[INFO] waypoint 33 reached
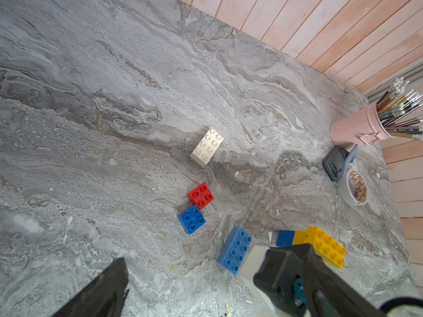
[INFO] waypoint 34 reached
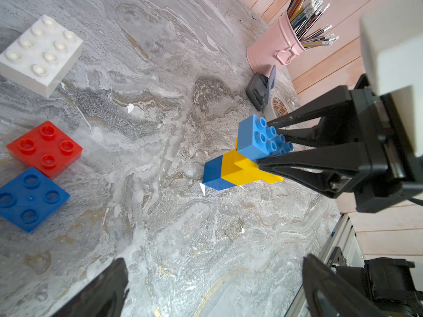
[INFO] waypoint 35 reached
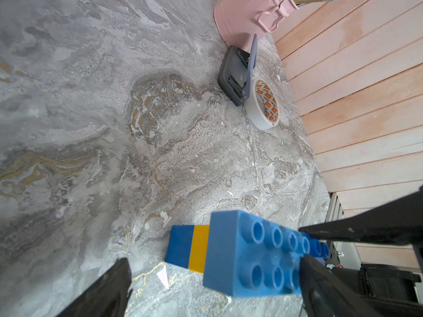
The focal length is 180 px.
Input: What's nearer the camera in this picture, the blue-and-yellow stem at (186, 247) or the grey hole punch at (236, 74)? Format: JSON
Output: {"value": "blue-and-yellow stem"}
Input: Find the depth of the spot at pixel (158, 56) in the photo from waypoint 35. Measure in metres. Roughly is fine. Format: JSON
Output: {"value_m": 0.21}
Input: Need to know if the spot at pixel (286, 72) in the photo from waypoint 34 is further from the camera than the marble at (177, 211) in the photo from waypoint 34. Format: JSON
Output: {"value": true}
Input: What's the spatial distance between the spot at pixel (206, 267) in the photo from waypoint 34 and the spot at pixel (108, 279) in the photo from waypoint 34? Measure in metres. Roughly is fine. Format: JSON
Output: {"value_m": 0.16}
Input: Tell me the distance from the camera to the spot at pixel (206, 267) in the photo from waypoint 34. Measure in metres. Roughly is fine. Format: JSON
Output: {"value_m": 0.21}
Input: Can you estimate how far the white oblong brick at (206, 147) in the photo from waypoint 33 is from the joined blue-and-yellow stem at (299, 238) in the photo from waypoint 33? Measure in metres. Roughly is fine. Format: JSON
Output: {"value_m": 0.21}
